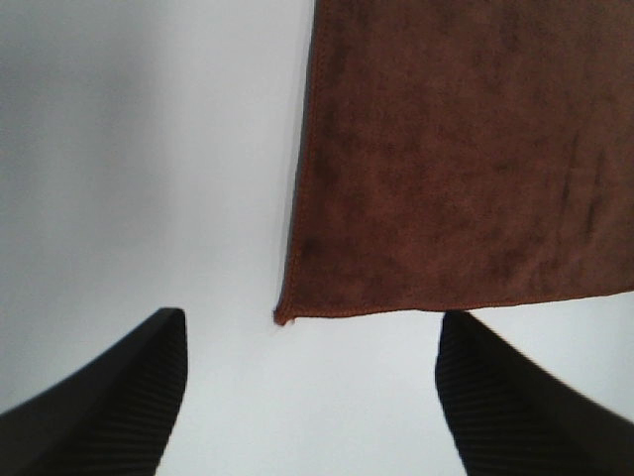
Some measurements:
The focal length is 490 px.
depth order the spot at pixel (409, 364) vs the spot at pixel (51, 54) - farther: the spot at pixel (409, 364)
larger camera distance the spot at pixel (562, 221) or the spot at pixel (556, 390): the spot at pixel (562, 221)
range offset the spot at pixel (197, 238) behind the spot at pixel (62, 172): 1 inch
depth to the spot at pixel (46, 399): 3 inches
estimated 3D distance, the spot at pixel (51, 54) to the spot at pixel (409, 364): 8 inches
